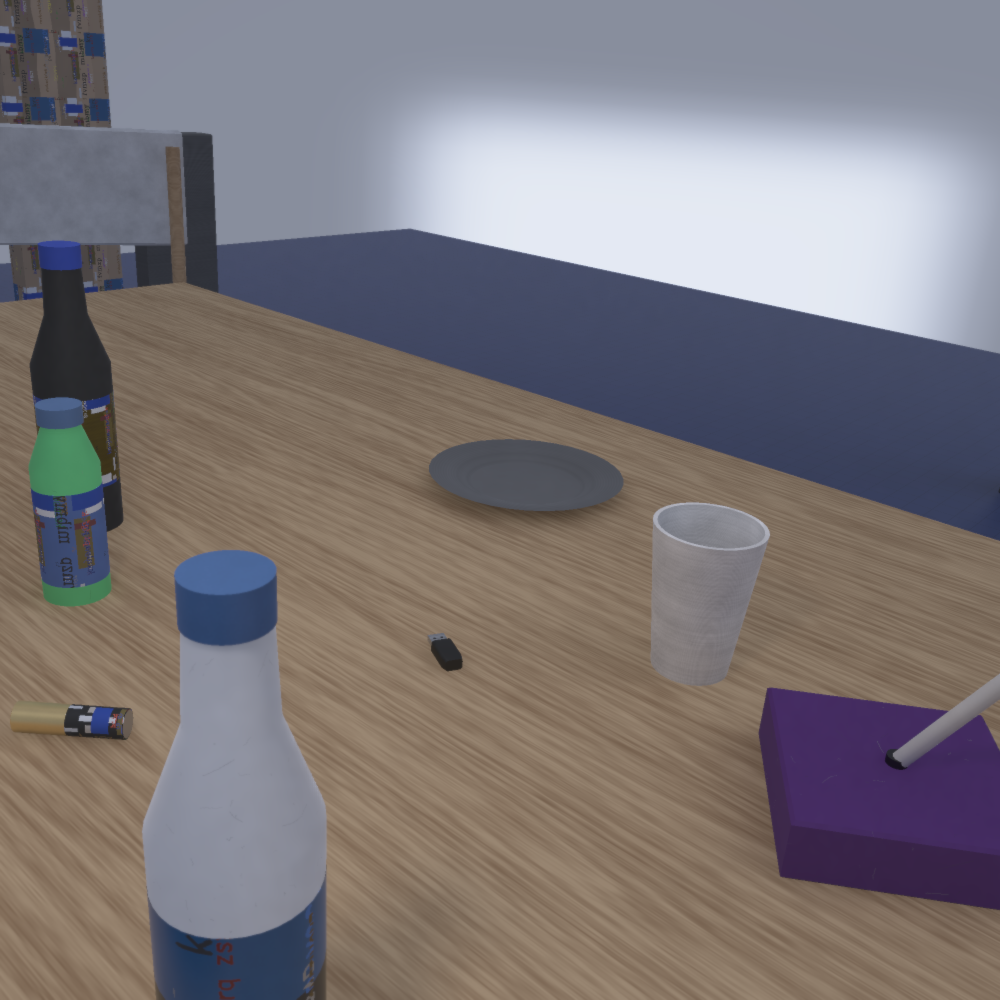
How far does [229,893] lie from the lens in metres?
0.32

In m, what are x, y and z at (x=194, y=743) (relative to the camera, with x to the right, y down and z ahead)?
(-0.095, 0.075, 0.321)

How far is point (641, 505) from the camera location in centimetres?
98.8

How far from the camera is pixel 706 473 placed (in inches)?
42.55

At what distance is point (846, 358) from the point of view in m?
4.26

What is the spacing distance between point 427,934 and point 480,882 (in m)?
0.04

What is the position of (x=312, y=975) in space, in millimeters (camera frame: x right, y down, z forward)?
(-65, 165, 360)

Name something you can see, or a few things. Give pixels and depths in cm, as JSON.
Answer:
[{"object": "bottle", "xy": [68, 507], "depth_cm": 71.5}, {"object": "plate", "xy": [526, 475], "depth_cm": 103.0}]

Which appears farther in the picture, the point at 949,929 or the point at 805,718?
the point at 805,718

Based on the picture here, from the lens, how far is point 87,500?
0.72 meters

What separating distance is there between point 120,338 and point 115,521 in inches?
24.97

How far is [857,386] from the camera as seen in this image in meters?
3.87

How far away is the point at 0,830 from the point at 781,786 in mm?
409

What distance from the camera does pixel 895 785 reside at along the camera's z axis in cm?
55.3

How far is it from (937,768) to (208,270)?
12.151 ft

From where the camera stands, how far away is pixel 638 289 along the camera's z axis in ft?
17.52

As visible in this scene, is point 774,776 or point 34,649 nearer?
point 774,776

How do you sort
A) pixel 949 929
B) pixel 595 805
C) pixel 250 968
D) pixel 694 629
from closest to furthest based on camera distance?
pixel 250 968, pixel 949 929, pixel 595 805, pixel 694 629
